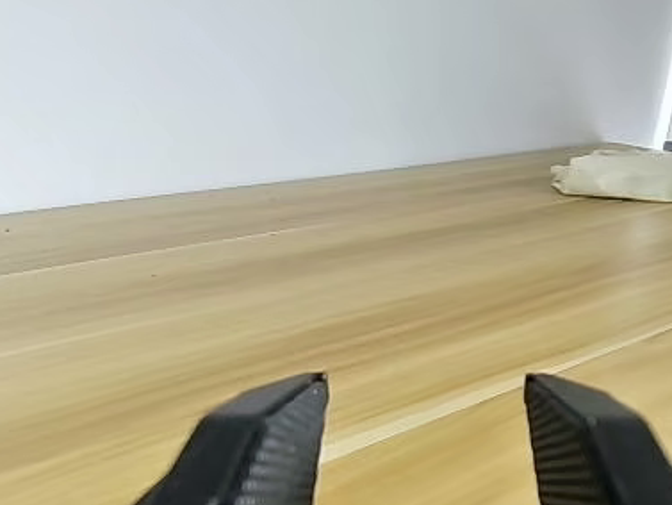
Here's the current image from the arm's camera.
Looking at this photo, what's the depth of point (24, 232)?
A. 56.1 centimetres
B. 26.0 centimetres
A
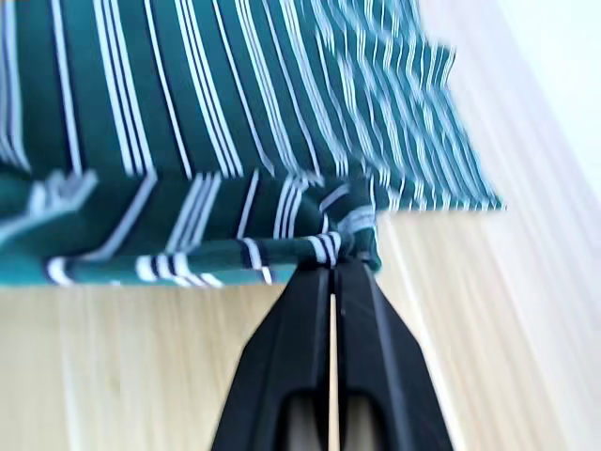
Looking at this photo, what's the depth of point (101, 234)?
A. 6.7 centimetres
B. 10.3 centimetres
B
